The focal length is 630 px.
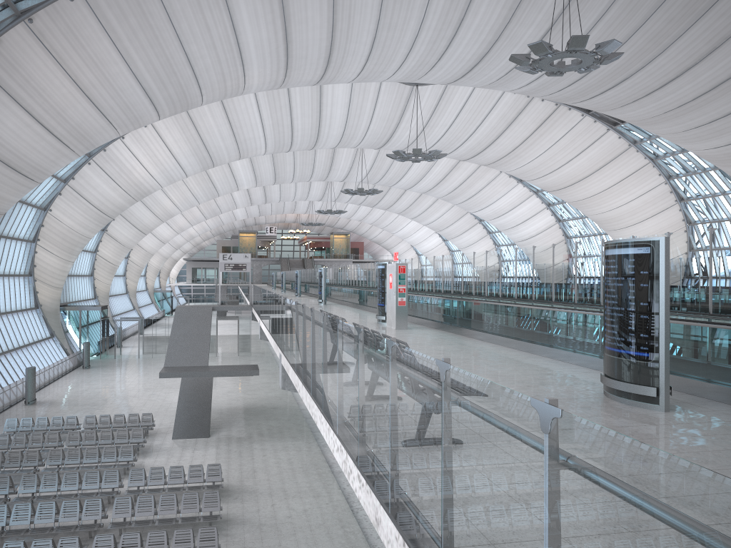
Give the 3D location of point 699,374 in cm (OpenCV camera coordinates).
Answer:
(412, 124, 781)

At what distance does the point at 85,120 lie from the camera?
2644cm

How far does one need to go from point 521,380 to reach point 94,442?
1861 centimetres

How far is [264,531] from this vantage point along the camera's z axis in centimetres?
1594

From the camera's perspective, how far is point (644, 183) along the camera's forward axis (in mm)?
49084

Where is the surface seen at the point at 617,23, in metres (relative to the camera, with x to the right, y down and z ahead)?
(11.17, -11.11, 28.03)

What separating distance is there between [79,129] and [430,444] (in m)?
27.6

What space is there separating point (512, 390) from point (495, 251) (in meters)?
15.8

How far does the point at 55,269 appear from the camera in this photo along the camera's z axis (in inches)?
1725

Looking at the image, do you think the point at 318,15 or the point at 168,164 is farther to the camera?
the point at 168,164

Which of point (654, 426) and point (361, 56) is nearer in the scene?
point (654, 426)

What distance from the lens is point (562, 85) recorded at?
110 feet

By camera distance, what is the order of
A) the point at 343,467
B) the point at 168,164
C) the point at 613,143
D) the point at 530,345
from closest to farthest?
the point at 343,467 → the point at 530,345 → the point at 168,164 → the point at 613,143

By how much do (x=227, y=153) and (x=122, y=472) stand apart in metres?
29.6

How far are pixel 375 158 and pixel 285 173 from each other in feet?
30.2

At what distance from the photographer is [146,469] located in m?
21.0

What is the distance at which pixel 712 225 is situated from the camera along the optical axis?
1891 inches

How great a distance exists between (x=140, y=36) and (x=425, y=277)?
46.3 ft

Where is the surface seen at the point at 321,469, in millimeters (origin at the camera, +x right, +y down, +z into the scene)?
(-1463, 6506, 21096)

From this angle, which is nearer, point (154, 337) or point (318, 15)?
point (318, 15)

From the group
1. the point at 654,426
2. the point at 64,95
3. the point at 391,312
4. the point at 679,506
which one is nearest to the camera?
the point at 679,506

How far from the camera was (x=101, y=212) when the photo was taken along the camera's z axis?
44014 millimetres

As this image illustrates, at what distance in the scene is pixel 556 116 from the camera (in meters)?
45.3
